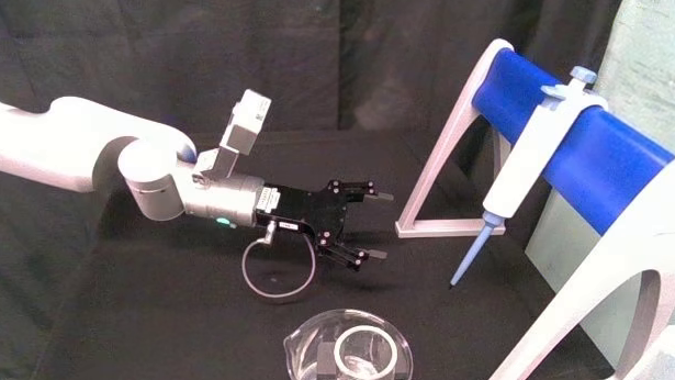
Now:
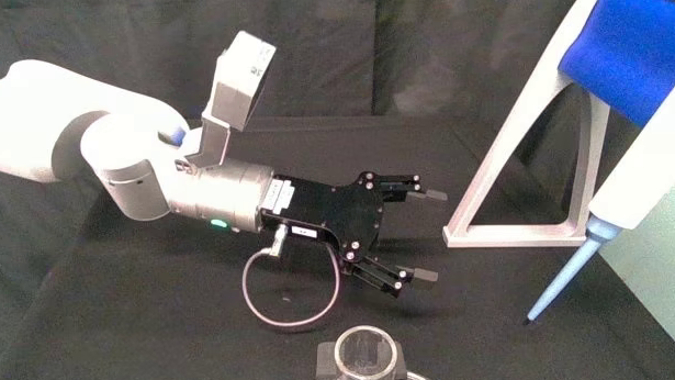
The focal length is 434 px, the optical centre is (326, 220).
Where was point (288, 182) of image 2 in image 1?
[275, 189]
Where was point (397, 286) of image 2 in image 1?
[358, 262]
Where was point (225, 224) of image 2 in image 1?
[228, 221]
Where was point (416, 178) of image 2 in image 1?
[371, 184]
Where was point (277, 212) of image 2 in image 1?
[268, 211]
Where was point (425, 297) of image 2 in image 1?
[379, 272]
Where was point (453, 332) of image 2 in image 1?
[402, 300]
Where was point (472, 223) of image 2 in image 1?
[417, 218]
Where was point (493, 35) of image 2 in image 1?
[437, 64]
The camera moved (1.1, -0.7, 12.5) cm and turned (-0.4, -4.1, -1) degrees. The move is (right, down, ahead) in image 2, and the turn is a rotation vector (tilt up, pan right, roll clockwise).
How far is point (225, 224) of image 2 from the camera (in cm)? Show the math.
In image 1: (228, 221)
Lens distortion: small
Corrected for the turn = (228, 221) rotated by (0.4, 4.1, 1) degrees = (260, 217)
Shift in x = 260 − 225 = 35 px
Pixels from centre = 260 − 326 = -66 px
Depth = (focal length × move right − pixels from centre × move ahead) / shift = (434 × 1.1 − (-66) × 12.5) / 35 = (477.4 − (-825)) / 35 = 1302.4 / 35 = 37.2 cm
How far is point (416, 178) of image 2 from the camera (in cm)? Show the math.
In image 1: (371, 184)
Lens distortion: small
Corrected for the turn = (371, 184) rotated by (0.4, 4.1, 1) degrees = (403, 182)
Shift in x = 403 − 416 = -13 px
Pixels from centre = 403 − 326 = 77 px
Depth = (focal length × move right − pixels from centre × move ahead) / shift = (434 × 1.1 − 77 × 12.5) / (-13) = (477.4 − 962.5) / (-13) = -485.1 / (-13) = 37.3 cm
